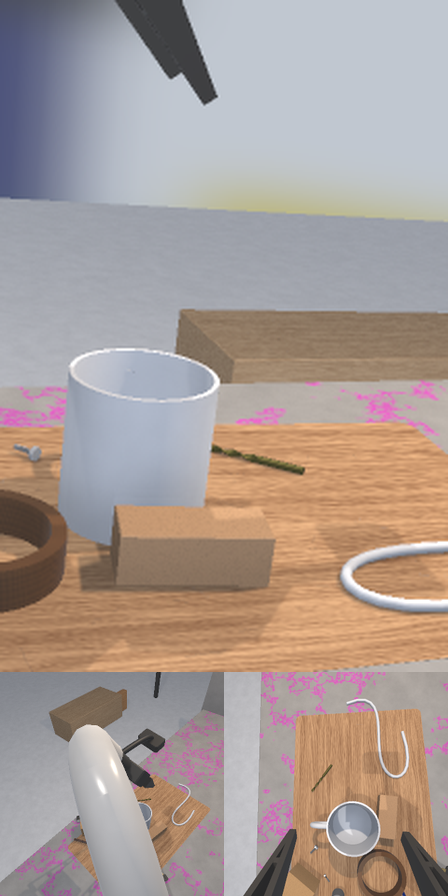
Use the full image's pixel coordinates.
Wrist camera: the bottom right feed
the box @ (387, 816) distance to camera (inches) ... 13.5
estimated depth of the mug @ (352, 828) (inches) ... 14.5
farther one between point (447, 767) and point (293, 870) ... point (447, 767)
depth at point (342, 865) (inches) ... 14.3
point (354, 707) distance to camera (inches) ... 16.5
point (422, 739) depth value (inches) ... 15.5
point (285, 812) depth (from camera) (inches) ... 15.4
